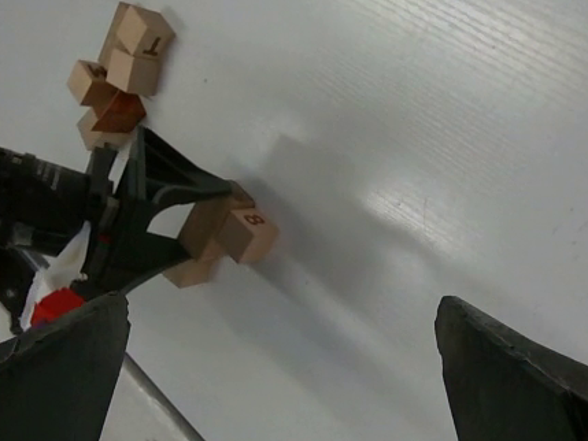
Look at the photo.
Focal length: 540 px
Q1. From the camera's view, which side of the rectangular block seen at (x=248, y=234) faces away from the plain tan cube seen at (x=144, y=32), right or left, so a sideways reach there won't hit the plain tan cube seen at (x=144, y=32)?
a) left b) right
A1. b

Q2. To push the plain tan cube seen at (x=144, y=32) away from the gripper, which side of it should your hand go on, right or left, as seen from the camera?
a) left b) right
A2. b

